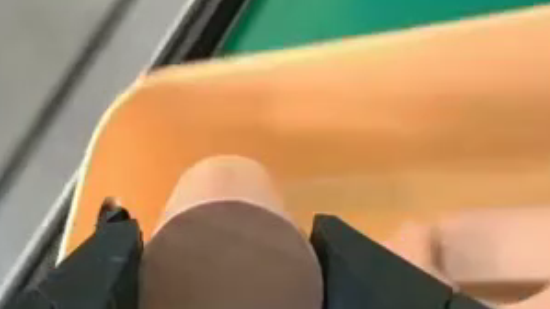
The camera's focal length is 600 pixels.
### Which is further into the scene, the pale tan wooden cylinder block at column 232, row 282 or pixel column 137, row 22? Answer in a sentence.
Pixel column 137, row 22 lies farther out.

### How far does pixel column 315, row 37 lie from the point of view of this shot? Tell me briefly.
33.2 centimeters, roughly.

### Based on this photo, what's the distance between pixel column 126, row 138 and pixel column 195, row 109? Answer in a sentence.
My estimate is 3.4 centimeters.

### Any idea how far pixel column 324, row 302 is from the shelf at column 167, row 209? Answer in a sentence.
I can't answer that: there isn't a shelf in the photo.

